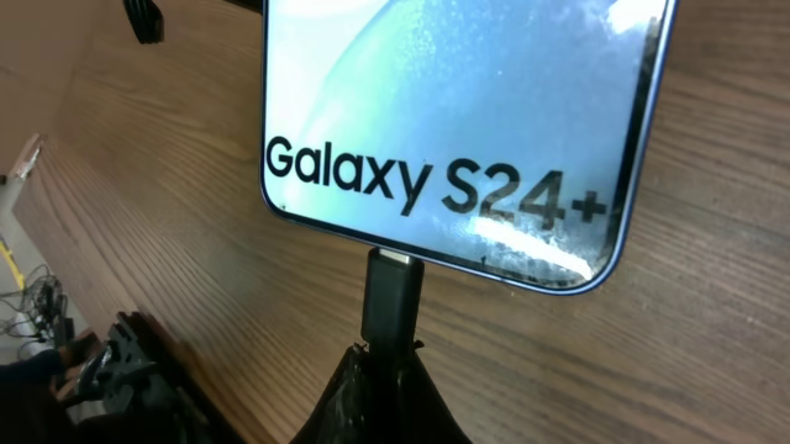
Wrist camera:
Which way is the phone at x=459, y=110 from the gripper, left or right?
right

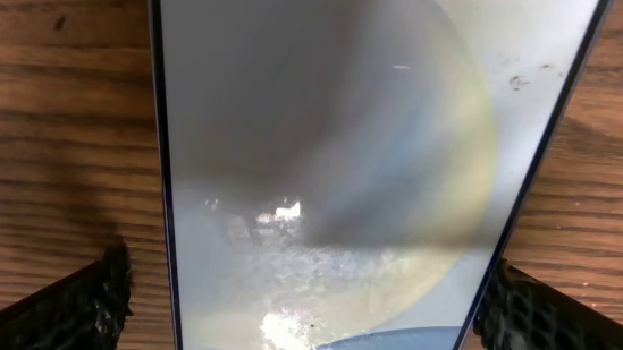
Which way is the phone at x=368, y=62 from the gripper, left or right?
right

